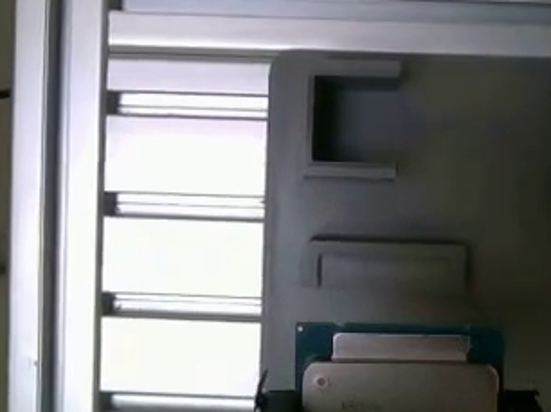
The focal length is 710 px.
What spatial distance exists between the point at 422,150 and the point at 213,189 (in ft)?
0.270

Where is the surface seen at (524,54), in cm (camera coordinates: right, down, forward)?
(9.5, -5.8, 26.4)

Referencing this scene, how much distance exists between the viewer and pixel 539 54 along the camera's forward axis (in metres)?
0.263

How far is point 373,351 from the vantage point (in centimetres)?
15.5

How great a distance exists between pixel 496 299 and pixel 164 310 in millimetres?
129

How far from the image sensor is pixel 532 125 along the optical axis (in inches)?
10.27

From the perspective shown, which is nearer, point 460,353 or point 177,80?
point 460,353

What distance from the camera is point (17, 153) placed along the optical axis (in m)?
0.289

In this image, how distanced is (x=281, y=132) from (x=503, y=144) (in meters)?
0.084

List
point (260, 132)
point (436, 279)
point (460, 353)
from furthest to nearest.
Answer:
1. point (260, 132)
2. point (436, 279)
3. point (460, 353)

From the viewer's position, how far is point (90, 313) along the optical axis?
0.290 meters

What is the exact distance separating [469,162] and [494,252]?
1.40 inches

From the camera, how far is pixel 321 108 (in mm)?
258

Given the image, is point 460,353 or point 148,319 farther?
point 148,319

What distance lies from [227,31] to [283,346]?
123mm

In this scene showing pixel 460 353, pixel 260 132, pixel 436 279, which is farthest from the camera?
pixel 260 132

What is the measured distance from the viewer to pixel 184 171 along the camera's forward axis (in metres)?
0.283

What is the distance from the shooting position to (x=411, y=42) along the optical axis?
0.269 m

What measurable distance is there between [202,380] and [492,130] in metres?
0.149

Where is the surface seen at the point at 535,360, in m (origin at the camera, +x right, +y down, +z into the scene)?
(0.099, 0.059, 0.264)

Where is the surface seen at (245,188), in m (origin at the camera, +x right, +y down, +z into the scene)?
(-0.011, -0.007, 0.280)

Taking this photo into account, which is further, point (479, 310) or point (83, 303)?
point (83, 303)

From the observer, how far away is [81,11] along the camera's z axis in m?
0.284
